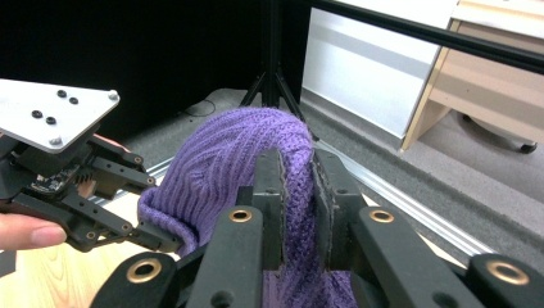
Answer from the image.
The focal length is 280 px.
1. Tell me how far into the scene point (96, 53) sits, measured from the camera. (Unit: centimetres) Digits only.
119.6
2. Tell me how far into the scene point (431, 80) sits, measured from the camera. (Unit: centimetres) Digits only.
121.4
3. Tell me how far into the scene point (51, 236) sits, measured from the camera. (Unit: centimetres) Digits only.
17.3
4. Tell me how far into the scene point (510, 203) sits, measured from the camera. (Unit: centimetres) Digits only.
121.4
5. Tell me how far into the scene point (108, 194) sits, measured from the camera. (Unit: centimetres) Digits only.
24.1
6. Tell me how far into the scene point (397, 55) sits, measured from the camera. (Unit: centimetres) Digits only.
126.1
